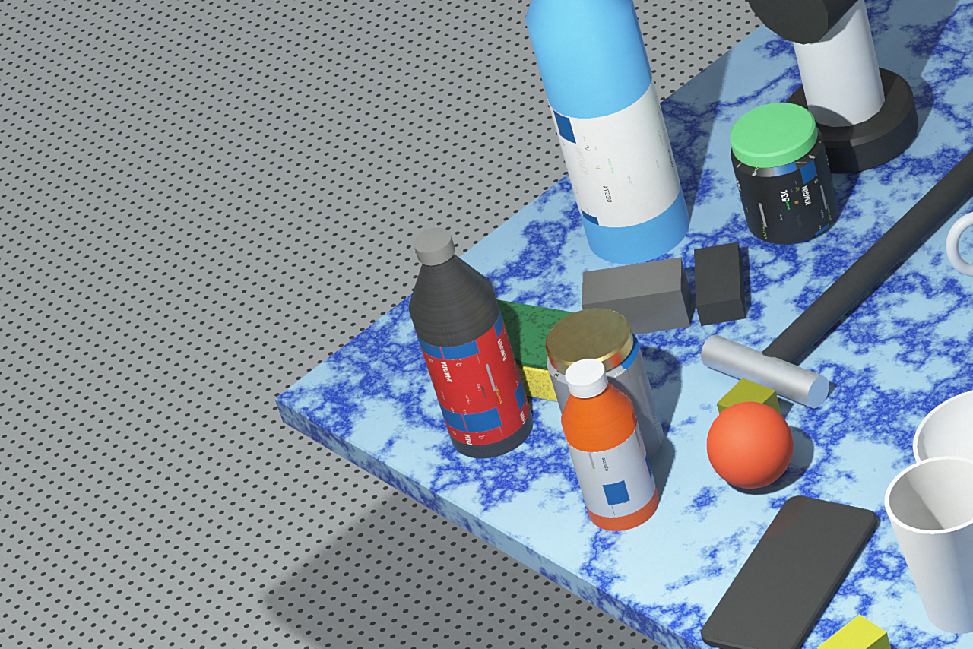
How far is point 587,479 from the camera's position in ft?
9.44

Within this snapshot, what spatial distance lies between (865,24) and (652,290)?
29.4cm

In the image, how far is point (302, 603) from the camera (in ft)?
13.14

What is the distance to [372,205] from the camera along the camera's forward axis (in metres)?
4.52

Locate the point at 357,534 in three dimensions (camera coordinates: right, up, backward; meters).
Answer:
(-0.139, -0.227, -4.068)

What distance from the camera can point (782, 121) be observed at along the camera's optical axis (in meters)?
3.09

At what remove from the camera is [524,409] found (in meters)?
3.00

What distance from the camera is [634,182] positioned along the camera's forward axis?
3.10 m

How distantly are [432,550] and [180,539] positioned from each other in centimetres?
29.9

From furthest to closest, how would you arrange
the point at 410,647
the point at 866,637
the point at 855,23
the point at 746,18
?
the point at 746,18 → the point at 410,647 → the point at 855,23 → the point at 866,637

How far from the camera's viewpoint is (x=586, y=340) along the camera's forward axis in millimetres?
2899

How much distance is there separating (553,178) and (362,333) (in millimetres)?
1333

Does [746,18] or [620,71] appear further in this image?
[746,18]

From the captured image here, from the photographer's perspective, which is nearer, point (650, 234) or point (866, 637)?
point (866, 637)

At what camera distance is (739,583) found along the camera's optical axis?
2.82 meters

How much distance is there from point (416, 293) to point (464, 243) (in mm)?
1488

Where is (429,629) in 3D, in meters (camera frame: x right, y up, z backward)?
(-0.060, -0.318, -3.928)
